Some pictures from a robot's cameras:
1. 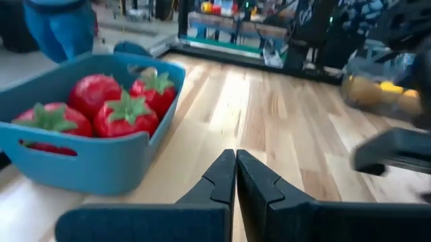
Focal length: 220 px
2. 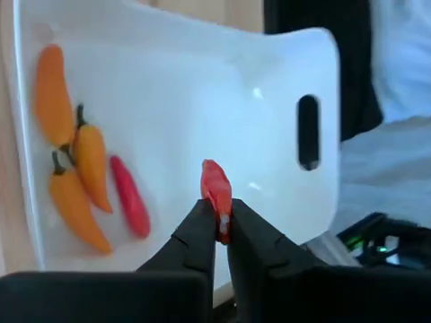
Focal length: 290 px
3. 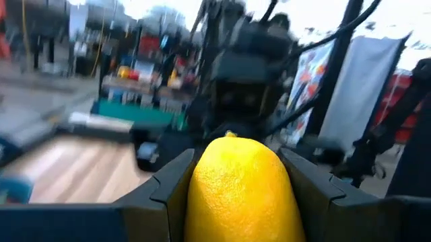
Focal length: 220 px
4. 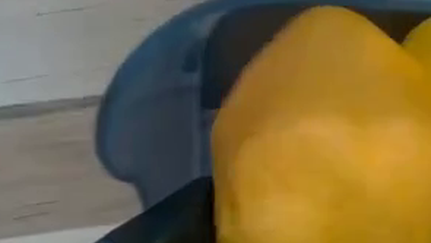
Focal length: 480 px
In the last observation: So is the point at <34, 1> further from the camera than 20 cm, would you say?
Nope

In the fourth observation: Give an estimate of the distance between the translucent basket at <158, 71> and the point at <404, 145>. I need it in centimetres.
8.1 cm or so.

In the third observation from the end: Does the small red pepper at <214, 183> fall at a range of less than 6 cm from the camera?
Nope

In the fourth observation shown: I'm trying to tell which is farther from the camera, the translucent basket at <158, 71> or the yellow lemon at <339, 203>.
The translucent basket, it's more distant.

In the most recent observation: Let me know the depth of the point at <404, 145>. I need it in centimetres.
That's 8.3 cm.

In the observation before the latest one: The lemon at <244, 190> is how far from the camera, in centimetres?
7.2 cm or so.

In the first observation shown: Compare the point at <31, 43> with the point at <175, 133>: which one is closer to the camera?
The point at <175, 133> is closer.

